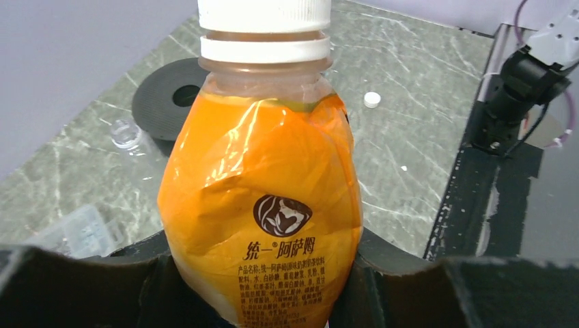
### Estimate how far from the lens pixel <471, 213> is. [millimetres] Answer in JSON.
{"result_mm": 461}

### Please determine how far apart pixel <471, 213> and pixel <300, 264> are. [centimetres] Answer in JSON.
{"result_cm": 48.9}

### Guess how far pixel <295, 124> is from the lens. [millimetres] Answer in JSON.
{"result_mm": 61}

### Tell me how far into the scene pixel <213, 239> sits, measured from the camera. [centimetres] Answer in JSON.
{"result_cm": 6.4}

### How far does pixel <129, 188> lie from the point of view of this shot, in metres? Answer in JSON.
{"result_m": 0.514}

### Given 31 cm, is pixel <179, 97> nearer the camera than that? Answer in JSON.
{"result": false}

